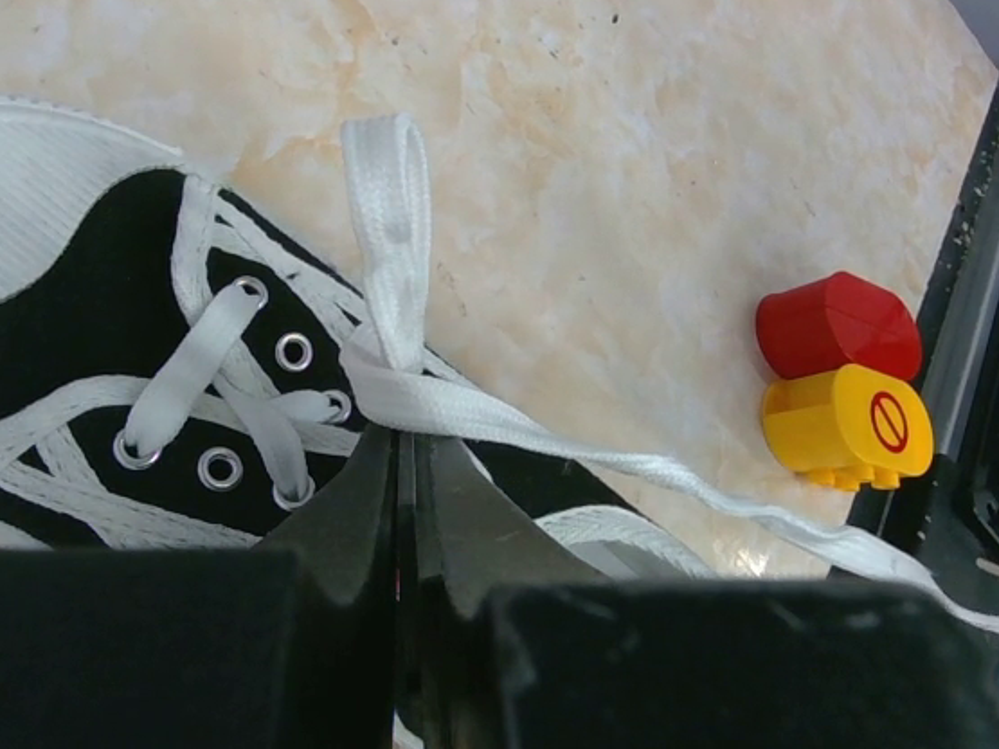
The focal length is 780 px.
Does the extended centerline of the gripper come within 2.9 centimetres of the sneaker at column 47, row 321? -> no
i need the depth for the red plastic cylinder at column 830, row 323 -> approx. 29.6 centimetres
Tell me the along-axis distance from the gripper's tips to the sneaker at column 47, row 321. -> approx. 1.5 centimetres
